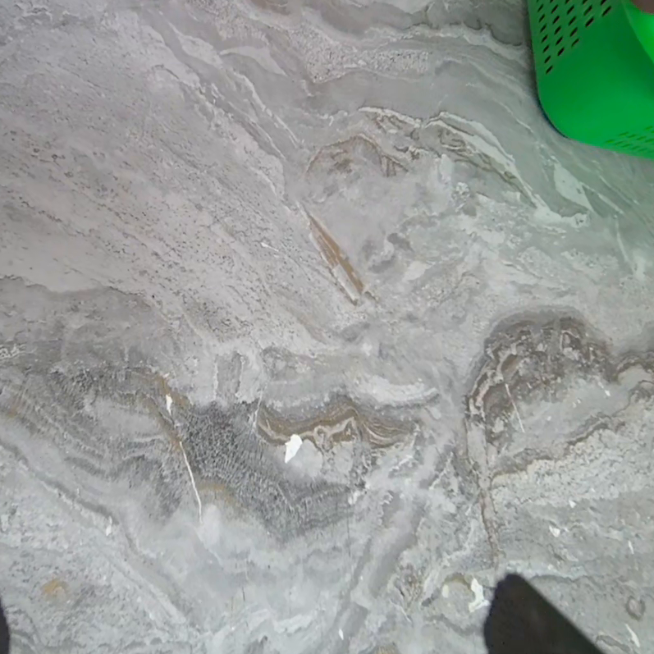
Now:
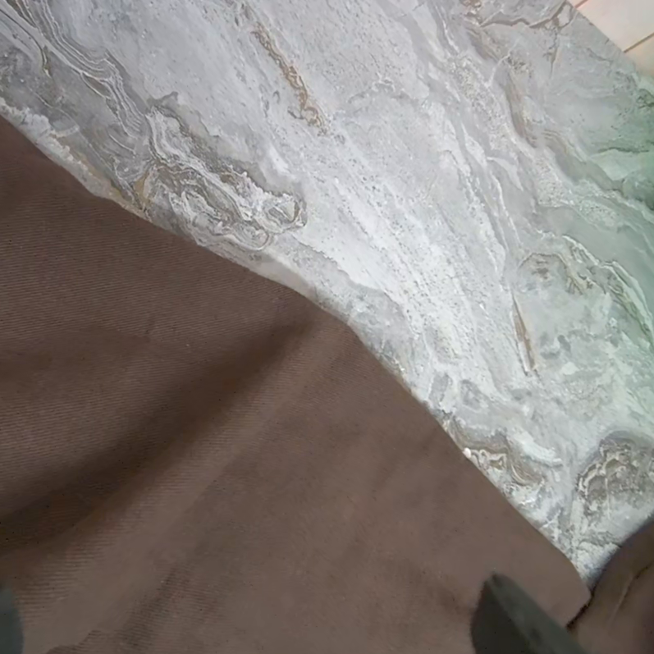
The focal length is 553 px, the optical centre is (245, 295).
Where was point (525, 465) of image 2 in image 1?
[386, 418]
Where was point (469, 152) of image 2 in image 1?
[191, 55]
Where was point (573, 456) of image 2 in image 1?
[452, 377]
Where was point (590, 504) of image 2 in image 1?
[492, 425]
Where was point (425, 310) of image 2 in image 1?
[180, 284]
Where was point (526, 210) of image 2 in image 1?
[297, 97]
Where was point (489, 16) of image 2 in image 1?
out of view
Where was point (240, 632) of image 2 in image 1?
out of view
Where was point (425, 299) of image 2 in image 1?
[175, 269]
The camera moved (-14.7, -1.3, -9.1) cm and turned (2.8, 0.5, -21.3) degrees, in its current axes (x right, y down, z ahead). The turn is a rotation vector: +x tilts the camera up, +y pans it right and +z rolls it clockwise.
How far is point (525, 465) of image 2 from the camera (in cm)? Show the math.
Match in image 1: (386, 418)
Lens distortion: small, but non-square pixels can throw off triangulation
Estimated depth ≈ 36.9 cm
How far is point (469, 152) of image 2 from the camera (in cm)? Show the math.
Match in image 1: (191, 55)
Lens distortion: small, but non-square pixels can throw off triangulation
Estimated depth ≈ 38.9 cm
